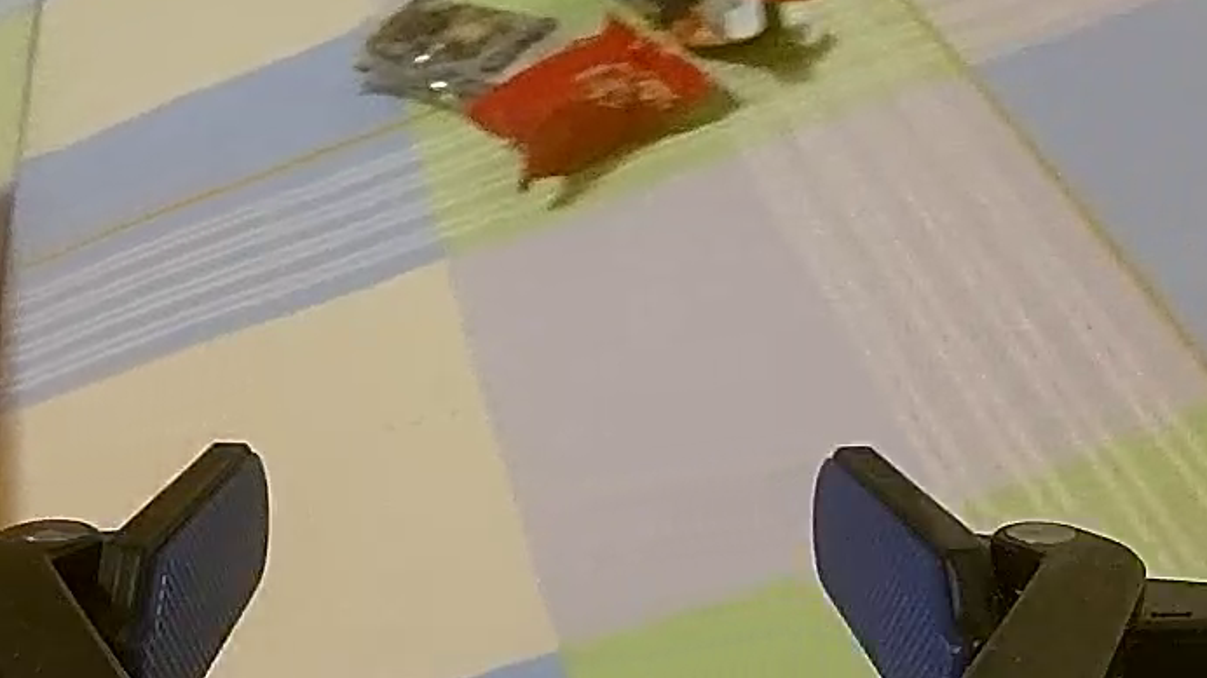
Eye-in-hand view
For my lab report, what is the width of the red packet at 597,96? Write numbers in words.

four centimetres

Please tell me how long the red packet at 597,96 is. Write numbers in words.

six centimetres

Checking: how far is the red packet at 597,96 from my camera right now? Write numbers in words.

forty centimetres

